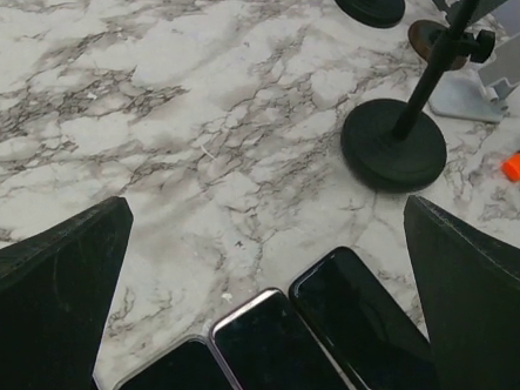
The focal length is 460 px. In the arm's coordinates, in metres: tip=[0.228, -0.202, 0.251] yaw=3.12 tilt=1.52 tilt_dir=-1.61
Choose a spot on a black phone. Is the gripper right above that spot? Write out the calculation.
Black phone: at (183, 389)
Where the gripper would land: (175, 359)
Offset right in the picture ≈ 0.008 m
Offset up in the picture ≈ -0.018 m
Picture right, in the arm's axes = (cos(yaw), sin(yaw)) = (cos(3.12), sin(3.12)) = (-1.000, 0.022)
Picture up, in the arm's axes = (-sin(yaw), cos(yaw)) = (-0.022, -1.000)
Move = offset right × picture right + offset up × picture up = 0.008 × (-1.000, 0.022) + (-0.018) × (-0.022, -1.000) = (-0.008, 0.018) m
Goal = tip + move = (0.228, -0.202) + (-0.008, 0.018) = (0.220, -0.184) m
Distance to move = √((-0.008)² + 0.018²) = 0.01970 m
Lined up (within 0.02 m)? 0.01970 < 0.02, so yes
